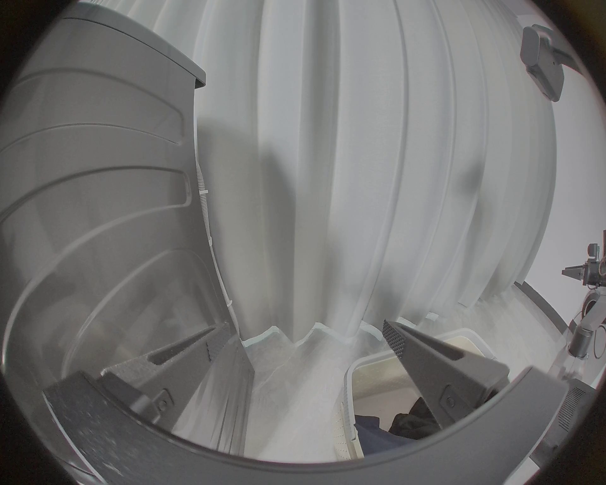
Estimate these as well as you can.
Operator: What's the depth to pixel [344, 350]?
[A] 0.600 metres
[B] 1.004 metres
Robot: A
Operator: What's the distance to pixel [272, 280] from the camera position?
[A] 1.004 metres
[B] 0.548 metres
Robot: B
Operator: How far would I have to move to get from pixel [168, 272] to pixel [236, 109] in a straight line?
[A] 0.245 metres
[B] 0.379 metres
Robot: B
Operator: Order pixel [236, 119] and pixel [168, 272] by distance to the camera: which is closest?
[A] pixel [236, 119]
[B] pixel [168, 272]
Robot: B
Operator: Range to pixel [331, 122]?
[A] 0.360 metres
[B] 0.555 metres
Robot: A
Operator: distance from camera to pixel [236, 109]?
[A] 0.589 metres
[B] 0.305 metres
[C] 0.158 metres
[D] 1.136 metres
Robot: B
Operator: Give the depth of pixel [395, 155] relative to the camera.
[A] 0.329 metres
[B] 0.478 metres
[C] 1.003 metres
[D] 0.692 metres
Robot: A
